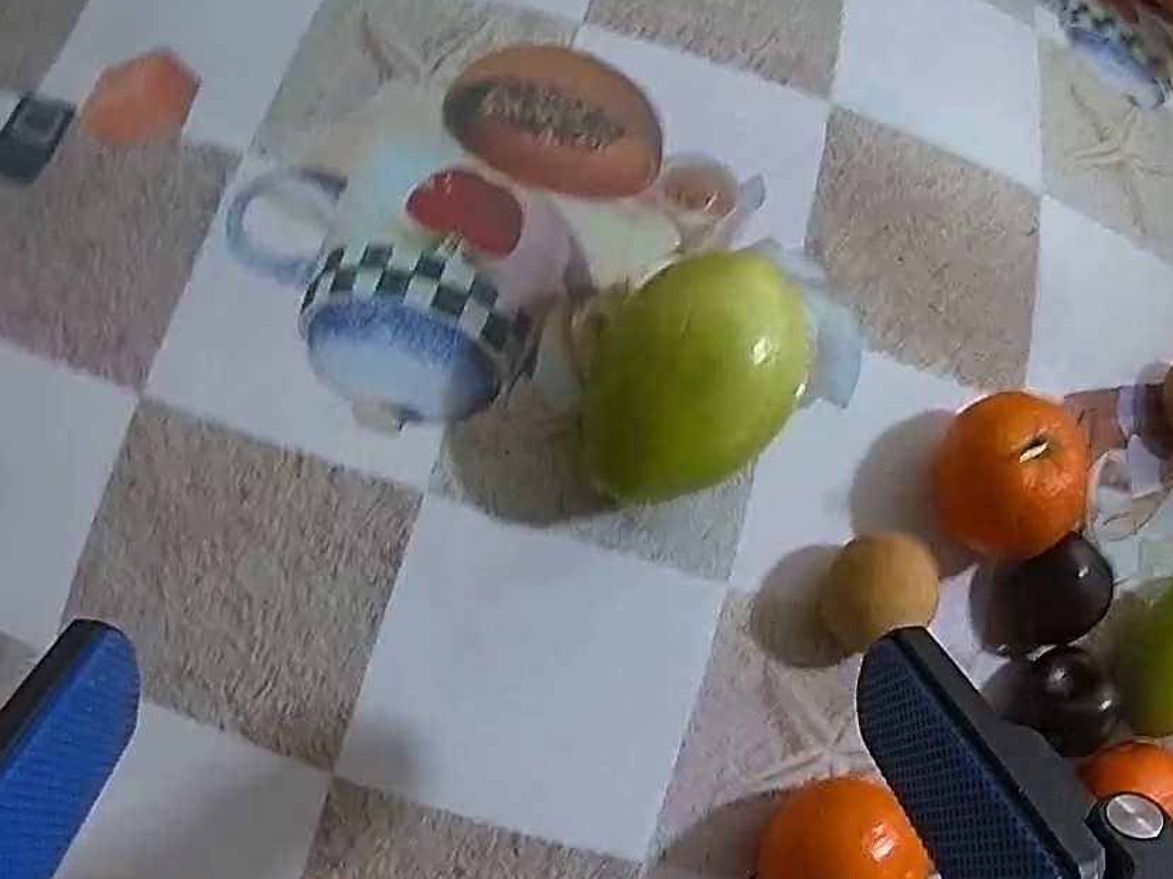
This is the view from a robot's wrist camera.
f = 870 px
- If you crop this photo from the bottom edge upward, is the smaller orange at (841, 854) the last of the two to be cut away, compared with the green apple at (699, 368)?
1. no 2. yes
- 1
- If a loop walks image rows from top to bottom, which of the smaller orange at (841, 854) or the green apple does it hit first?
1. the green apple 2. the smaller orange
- 1
